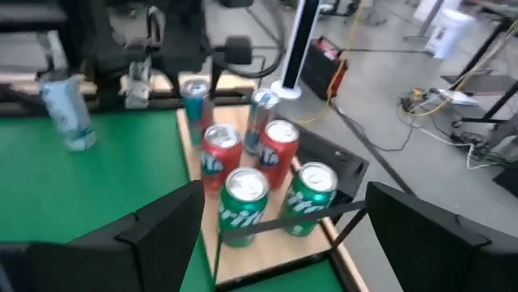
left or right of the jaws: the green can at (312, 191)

right

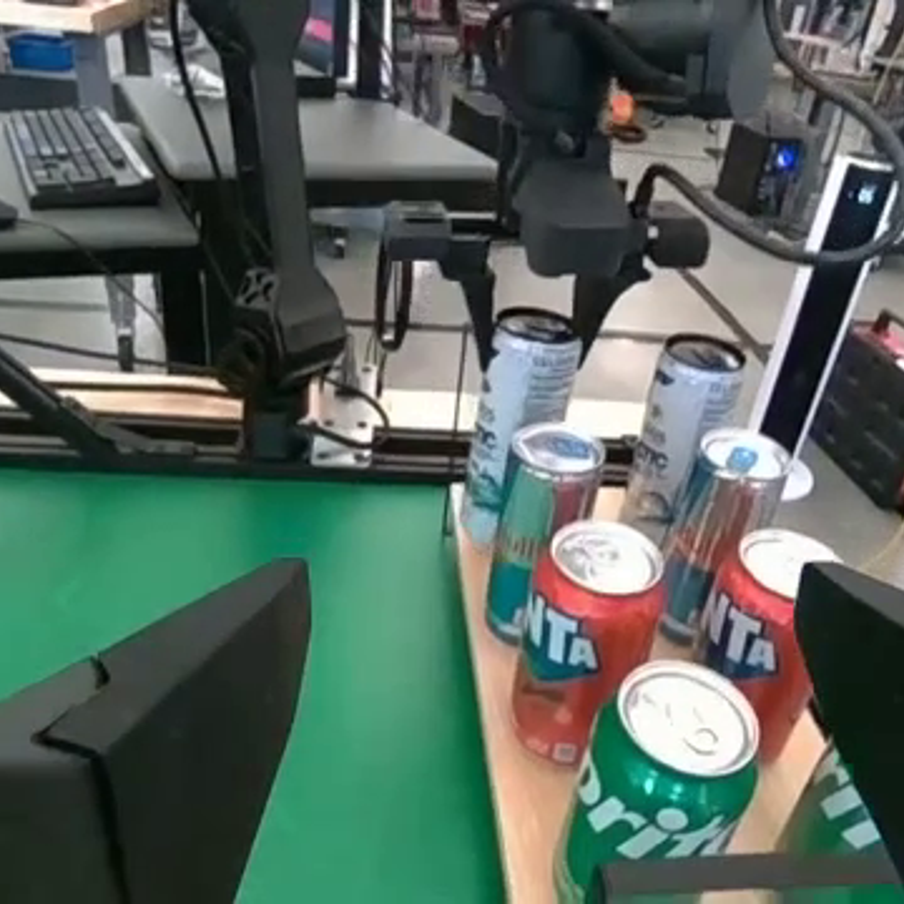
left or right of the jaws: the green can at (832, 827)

right

